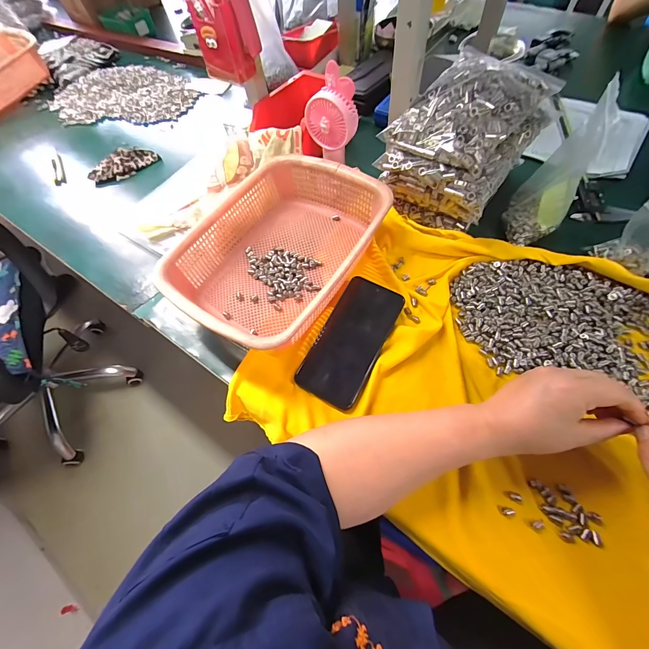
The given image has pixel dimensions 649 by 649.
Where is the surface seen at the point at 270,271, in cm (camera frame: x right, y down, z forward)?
(-8.0, -7.9, 45.6)

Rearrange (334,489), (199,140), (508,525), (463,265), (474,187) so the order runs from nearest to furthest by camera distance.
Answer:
(334,489)
(508,525)
(474,187)
(463,265)
(199,140)

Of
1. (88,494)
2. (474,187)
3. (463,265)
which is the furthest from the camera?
(88,494)

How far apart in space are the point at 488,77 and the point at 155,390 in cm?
134.5

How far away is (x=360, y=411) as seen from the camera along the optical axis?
35.2 centimetres

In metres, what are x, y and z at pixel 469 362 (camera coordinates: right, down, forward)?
(0.177, 0.047, 0.377)

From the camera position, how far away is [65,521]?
3.443ft

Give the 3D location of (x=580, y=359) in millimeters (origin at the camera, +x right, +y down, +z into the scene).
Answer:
(295, 40, 355)

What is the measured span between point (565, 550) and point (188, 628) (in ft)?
1.070

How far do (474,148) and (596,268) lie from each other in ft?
0.745

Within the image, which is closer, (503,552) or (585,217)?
(503,552)

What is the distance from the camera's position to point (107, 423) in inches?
46.02

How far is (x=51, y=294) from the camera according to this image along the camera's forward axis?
952mm

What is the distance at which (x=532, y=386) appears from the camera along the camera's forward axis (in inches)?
10.63

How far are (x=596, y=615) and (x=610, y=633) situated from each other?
0.039ft

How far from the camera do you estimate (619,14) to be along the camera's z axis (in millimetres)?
728

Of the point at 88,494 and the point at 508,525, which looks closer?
the point at 508,525

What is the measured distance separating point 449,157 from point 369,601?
18.11 inches

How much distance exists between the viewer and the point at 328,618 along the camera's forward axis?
17.9 cm

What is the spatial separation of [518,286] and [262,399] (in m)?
0.369

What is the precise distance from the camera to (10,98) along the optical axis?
2.700 ft

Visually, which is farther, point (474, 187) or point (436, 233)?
point (436, 233)

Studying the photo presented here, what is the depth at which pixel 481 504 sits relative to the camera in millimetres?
300
